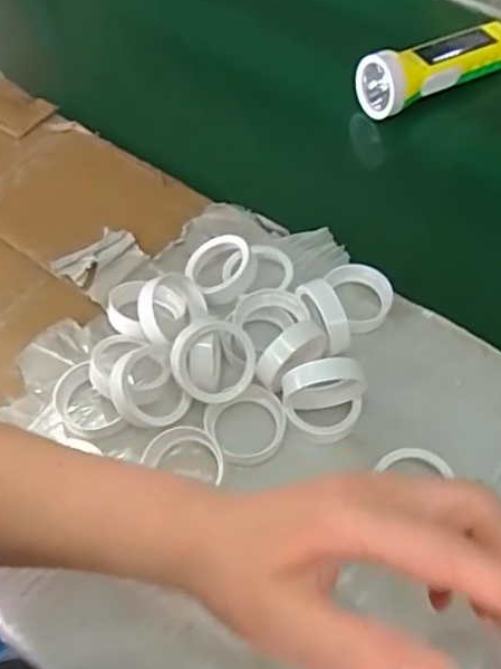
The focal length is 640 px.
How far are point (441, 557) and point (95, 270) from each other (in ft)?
1.23

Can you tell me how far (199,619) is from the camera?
34.5 cm

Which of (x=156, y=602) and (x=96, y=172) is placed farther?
(x=96, y=172)

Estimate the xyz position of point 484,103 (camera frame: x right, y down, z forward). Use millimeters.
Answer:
(239, -231, 671)

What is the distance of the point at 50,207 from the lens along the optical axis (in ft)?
1.81

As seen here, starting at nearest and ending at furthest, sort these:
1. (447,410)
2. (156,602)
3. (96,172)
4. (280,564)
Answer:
1. (280,564)
2. (156,602)
3. (447,410)
4. (96,172)

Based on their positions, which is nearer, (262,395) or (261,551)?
(261,551)

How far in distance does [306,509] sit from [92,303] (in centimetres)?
31.4

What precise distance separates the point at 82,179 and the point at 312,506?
430 millimetres

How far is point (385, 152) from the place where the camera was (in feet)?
2.18

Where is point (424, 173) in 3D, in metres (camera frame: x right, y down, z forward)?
(0.179, -0.161, 0.669)

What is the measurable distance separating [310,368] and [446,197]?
36.9cm

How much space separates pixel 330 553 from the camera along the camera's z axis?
21.6 centimetres

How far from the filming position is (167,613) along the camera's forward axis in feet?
1.15

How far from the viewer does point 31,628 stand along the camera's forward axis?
355 millimetres

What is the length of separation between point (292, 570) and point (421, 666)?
0.05m

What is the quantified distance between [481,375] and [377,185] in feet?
0.98

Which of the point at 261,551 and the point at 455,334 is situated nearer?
the point at 261,551

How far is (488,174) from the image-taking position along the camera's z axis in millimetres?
666

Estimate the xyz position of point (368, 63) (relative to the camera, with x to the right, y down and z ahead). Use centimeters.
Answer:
(10.7, -23.9, 60.0)

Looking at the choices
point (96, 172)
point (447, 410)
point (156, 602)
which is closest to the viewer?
point (156, 602)

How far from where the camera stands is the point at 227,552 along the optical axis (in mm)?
229

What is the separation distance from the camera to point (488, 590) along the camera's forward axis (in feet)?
0.66
